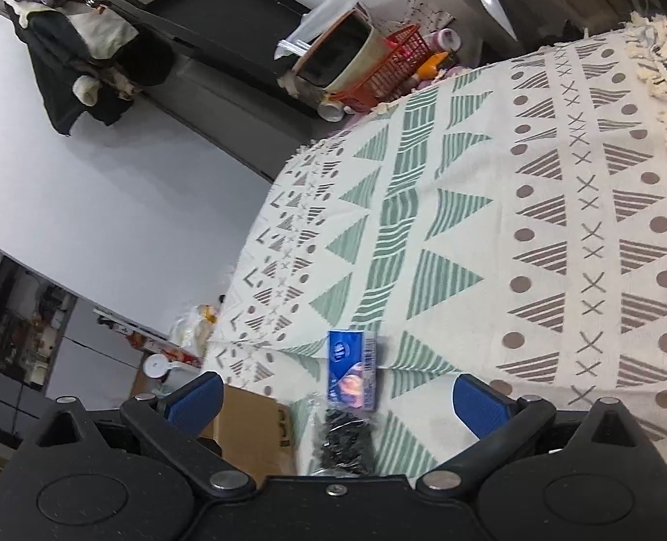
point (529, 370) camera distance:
22.1 cm
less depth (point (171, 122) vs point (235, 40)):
Point (235, 40)
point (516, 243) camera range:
27.8 cm
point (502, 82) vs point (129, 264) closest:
Point (502, 82)
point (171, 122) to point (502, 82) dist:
157.0 cm
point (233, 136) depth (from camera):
157.1 cm
